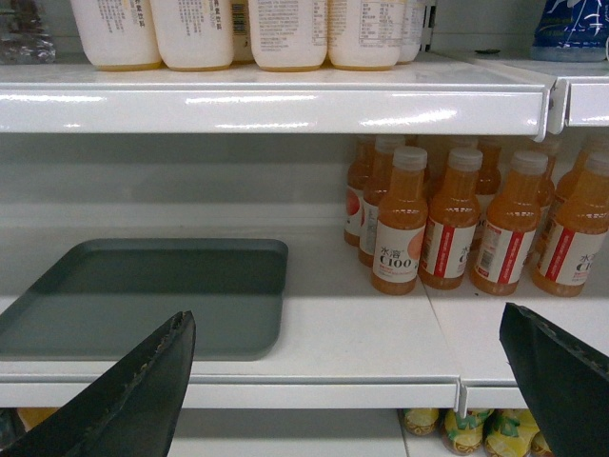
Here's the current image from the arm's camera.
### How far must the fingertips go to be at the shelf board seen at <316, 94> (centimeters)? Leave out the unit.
20.7

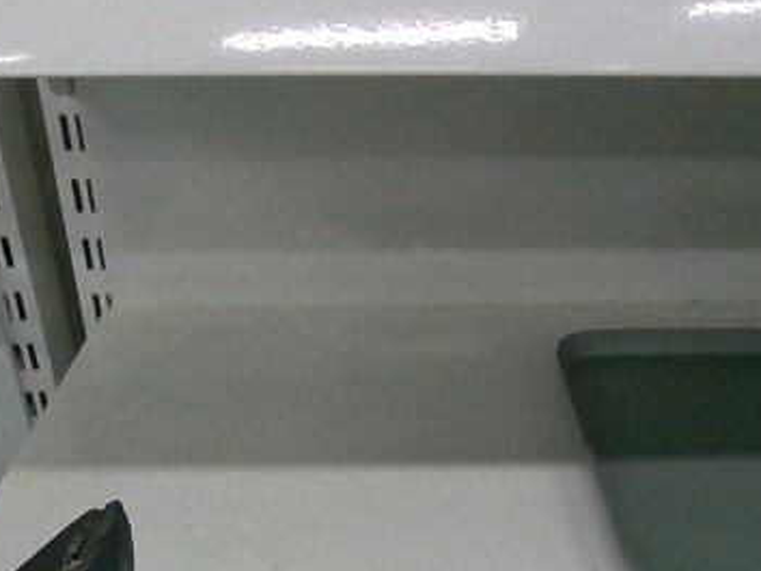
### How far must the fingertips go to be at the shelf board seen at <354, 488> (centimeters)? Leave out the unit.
41.0

